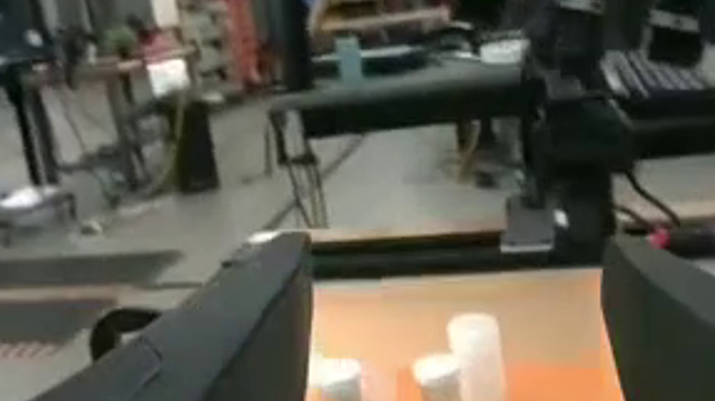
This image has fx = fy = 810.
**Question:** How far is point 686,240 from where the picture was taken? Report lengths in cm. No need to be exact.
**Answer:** Close to 73 cm.

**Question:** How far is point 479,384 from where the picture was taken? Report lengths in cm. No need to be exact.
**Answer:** Close to 51 cm.

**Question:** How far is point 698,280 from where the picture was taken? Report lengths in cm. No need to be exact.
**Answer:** Close to 9 cm.

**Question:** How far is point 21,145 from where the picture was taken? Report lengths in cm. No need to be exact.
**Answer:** Close to 421 cm.

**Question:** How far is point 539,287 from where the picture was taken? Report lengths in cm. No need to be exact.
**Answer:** Close to 60 cm.

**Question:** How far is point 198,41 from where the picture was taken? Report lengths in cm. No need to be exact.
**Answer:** Close to 407 cm.

